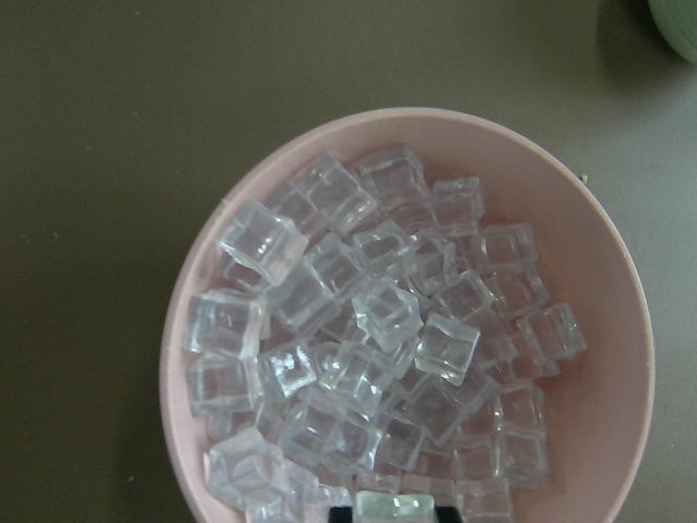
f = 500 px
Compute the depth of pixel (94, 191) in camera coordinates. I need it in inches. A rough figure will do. 10 inches
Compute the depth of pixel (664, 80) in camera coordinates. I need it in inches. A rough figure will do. 14 inches
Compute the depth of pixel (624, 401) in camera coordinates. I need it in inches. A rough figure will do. 9 inches
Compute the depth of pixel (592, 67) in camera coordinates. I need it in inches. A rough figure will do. 13 inches
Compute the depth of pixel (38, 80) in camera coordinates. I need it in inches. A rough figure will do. 10 inches
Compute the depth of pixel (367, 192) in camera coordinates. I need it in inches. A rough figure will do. 9 inches
